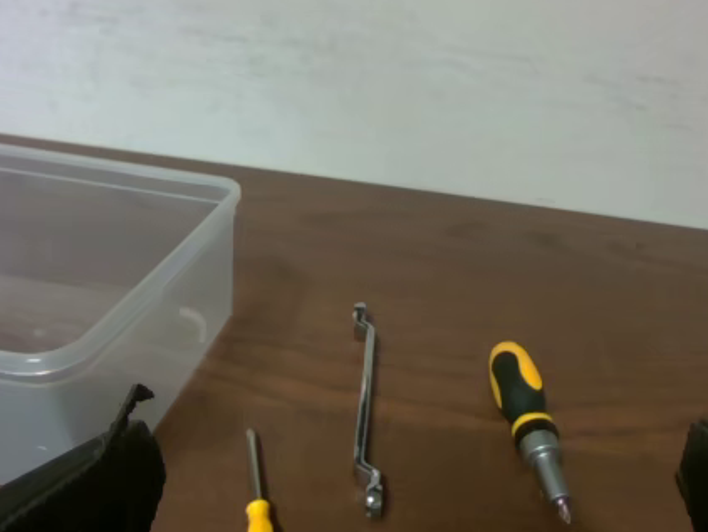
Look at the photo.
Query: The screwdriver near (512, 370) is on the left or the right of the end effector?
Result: Right
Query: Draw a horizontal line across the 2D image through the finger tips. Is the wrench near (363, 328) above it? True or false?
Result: True
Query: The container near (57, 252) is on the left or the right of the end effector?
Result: Left
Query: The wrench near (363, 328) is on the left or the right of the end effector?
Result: Left
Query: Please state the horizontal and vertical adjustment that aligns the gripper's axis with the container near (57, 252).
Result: Left: 24.8 centimeters, down: 7.5 centimeters
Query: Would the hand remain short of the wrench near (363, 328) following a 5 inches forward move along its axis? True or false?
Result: True
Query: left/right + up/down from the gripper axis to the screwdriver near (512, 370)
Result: Right: 5.8 centimeters, down: 12.5 centimeters
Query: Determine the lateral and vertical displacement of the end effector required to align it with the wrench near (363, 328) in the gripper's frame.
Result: Left: 4.0 centimeters, down: 13.3 centimeters
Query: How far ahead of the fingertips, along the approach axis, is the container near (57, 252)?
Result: Roughly 26.8 centimeters
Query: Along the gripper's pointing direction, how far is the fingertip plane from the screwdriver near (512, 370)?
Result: Roughly 20.6 centimeters
